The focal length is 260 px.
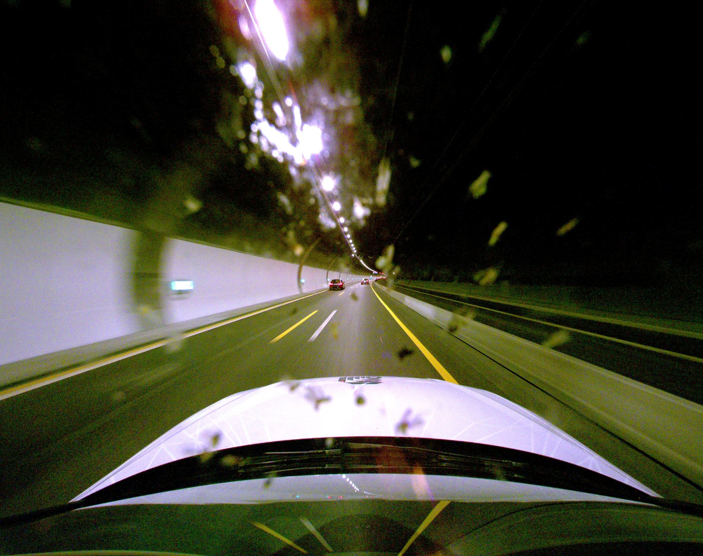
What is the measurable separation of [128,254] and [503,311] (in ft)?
45.3

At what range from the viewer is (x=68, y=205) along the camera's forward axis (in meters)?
5.93

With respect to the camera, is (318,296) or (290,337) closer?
(290,337)

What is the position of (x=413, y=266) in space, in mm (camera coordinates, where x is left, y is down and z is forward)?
(-11257, -1894, 51860)

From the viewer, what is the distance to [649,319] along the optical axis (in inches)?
326

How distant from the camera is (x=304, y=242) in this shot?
24822 millimetres

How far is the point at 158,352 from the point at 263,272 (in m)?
13.1

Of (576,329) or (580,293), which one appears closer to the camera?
(576,329)

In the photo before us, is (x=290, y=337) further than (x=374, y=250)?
No

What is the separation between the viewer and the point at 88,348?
5733mm

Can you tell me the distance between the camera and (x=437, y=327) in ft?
26.2

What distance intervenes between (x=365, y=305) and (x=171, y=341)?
952 cm

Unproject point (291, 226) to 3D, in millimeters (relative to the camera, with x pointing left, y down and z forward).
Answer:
(4766, -3586, 19208)

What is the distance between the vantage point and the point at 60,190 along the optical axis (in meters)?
5.69

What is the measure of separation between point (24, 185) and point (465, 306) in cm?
1540

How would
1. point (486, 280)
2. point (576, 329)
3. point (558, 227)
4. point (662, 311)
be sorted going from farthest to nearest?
point (486, 280) > point (558, 227) > point (662, 311) > point (576, 329)

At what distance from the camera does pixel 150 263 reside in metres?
8.60

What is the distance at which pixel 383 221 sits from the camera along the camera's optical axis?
31.0m

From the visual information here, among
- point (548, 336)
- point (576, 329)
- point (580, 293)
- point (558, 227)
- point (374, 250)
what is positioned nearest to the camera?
point (548, 336)

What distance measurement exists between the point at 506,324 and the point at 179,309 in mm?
11429

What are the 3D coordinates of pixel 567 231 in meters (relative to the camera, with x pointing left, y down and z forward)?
(-9.81, -2.04, 12.21)

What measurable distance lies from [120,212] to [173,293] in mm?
3376

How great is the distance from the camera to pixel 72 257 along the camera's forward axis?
6.26m
